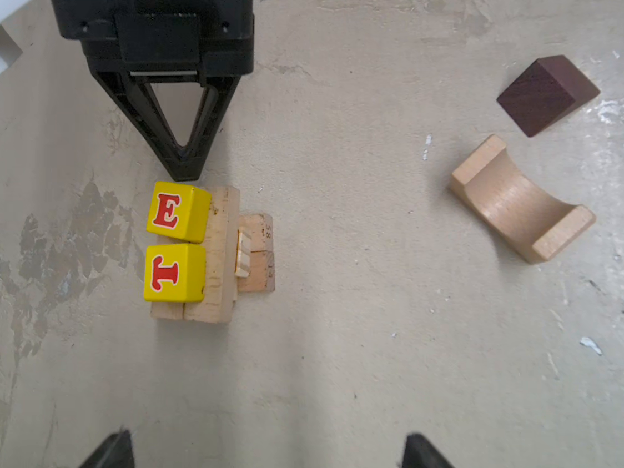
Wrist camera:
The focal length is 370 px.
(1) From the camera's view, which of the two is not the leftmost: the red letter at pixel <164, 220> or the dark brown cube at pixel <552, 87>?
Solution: the dark brown cube
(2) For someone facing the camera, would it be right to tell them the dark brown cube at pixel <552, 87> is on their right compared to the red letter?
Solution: no
